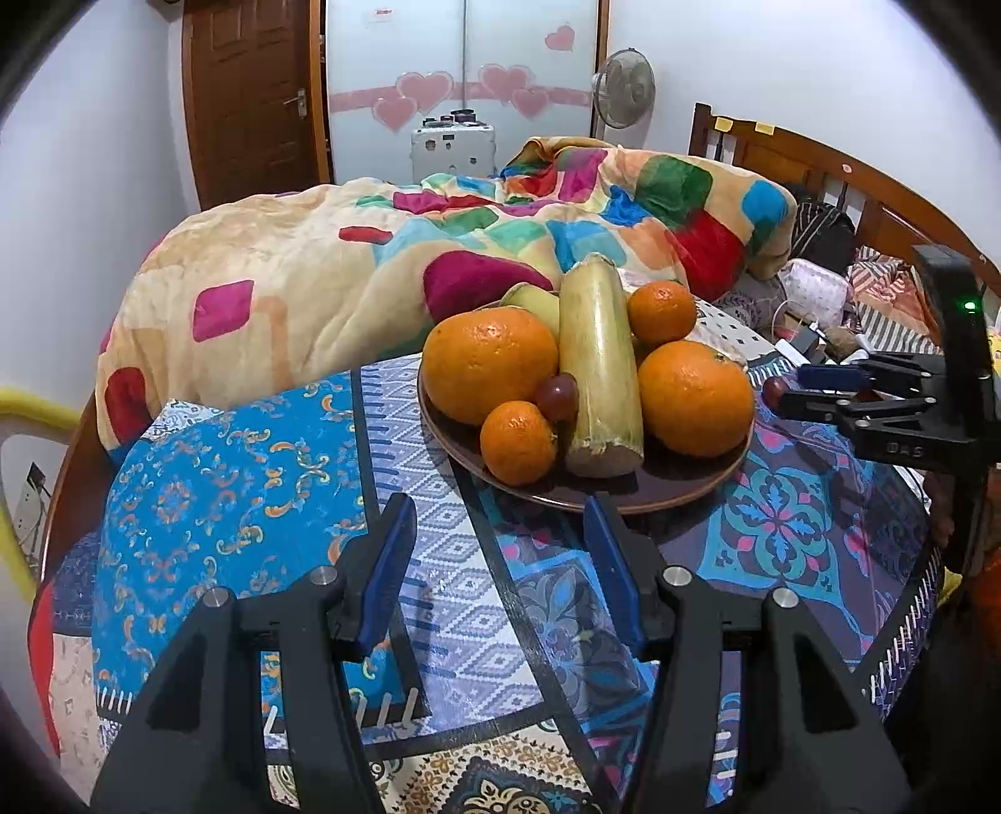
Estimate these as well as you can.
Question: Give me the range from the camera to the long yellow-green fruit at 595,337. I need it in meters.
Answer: approximately 0.166 meters

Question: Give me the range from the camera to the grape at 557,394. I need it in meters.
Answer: approximately 0.149 meters

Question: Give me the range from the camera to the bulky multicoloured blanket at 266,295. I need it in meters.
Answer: approximately 0.386 meters

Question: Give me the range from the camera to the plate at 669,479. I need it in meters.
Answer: approximately 0.165 meters

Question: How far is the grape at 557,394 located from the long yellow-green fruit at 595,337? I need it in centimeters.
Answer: approximately 3.6 centimeters

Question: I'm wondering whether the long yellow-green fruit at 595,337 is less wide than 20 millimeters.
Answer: no

